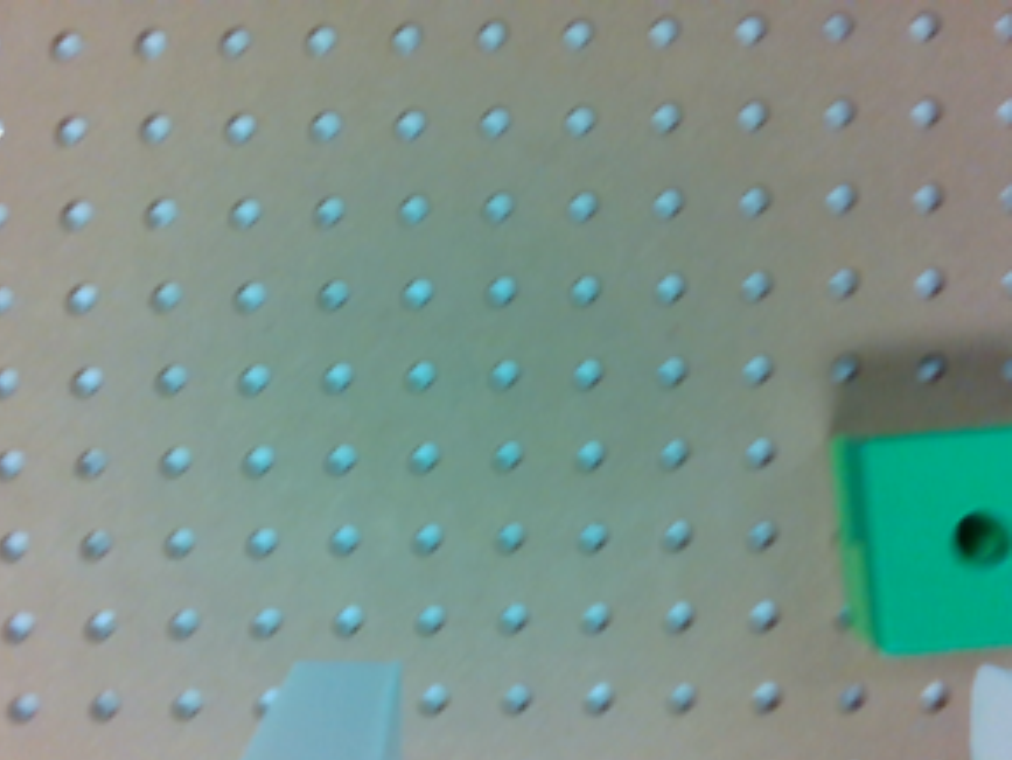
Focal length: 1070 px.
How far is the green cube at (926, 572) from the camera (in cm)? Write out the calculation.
True size ≈ 5.8 cm
Endpoints: (920, 435), (931, 652)
Size in pixels = √((931 − 920)² + (652 − 435)²) = 217 px
Depth = focal length × true size / size in pixels = 1070 × 5.8 / 217 = 28.6 cm
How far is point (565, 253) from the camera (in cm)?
31.1
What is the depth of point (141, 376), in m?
0.32
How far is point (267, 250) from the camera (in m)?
0.31
